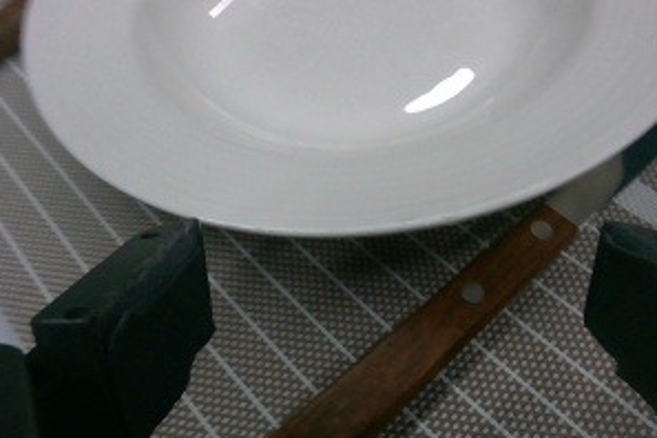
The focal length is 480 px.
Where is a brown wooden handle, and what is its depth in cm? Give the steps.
Location: (324, 436)
Opposite edges: (404, 318), (444, 363)
Apparent span = √((444 - 404)² + (363 - 318)²) = 60 px
Actual span ≈ 1.5 cm
Distance = focal length × actual span / apparent span = 480 × 1.5 / 60 = 12.0 cm
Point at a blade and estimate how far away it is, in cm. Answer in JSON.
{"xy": [582, 195], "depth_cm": 14.4}
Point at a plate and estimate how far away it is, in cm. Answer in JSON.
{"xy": [304, 116], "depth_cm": 15.9}
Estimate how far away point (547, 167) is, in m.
0.111
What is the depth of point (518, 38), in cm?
16.5
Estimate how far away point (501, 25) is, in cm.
17.1
